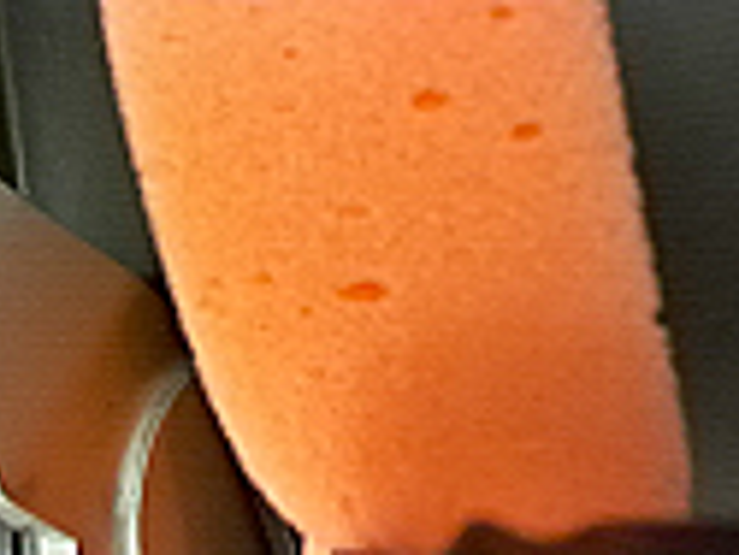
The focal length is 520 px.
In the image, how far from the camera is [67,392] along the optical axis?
0.130m

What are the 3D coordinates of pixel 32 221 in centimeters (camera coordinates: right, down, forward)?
(-9.6, -1.6, 13.9)

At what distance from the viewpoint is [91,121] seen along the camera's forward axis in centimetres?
26.6

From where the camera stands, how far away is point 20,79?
0.291m

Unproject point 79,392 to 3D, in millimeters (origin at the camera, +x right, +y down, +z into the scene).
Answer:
(-79, 31, 133)

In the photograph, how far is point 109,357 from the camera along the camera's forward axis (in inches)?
5.56

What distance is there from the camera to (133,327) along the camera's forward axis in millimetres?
150

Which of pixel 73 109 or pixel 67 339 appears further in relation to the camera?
pixel 73 109

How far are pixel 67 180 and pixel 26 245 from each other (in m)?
0.170

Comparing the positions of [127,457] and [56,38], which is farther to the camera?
[56,38]

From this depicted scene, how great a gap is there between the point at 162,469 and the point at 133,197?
6.32 inches

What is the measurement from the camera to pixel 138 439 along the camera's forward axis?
141mm

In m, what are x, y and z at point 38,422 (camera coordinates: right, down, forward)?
(-0.084, 0.037, 0.123)

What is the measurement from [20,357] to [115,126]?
172 mm

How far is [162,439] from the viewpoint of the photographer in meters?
0.146

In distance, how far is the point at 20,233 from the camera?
0.442 ft

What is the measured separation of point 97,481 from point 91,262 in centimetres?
6.2

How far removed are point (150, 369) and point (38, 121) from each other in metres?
0.224

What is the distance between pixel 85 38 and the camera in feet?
0.860

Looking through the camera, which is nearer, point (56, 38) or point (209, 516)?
point (209, 516)

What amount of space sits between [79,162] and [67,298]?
17.0 cm
